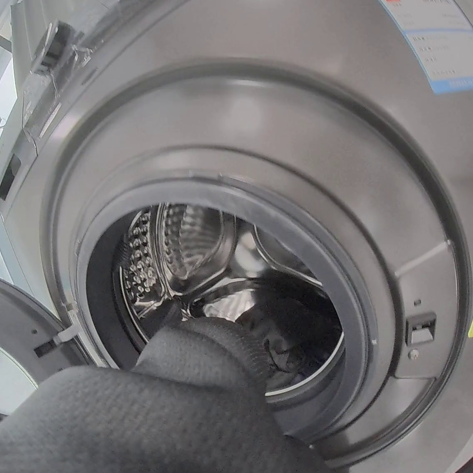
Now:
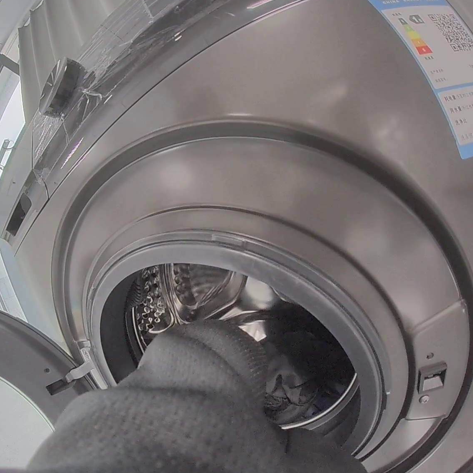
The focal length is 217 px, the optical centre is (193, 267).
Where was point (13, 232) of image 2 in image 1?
[3, 196]
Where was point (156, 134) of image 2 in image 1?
[142, 80]
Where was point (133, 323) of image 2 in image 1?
[120, 283]
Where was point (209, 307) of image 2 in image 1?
[199, 277]
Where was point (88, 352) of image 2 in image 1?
[76, 314]
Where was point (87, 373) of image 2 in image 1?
[74, 336]
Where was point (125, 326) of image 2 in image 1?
[113, 287]
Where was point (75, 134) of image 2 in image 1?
[64, 88]
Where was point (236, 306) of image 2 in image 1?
[226, 275]
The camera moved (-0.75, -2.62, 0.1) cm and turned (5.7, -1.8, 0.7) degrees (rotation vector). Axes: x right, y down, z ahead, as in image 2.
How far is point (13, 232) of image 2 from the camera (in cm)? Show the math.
In image 1: (3, 196)
Lens distortion: too large to triangulate
Estimated depth ~ 28.2 cm
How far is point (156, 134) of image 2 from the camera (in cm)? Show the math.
In image 1: (142, 80)
Lens distortion: too large to triangulate
Estimated depth ~ 12.6 cm
